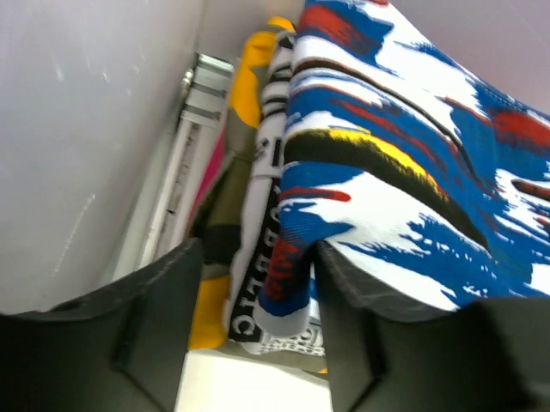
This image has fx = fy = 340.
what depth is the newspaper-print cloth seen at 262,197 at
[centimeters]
17.3 cm
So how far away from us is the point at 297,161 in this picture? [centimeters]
15.6 cm
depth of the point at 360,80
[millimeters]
194 mm
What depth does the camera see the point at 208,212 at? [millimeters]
192 mm
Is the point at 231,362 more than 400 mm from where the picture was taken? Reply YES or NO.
NO
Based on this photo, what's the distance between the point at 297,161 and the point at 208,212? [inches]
2.5 in
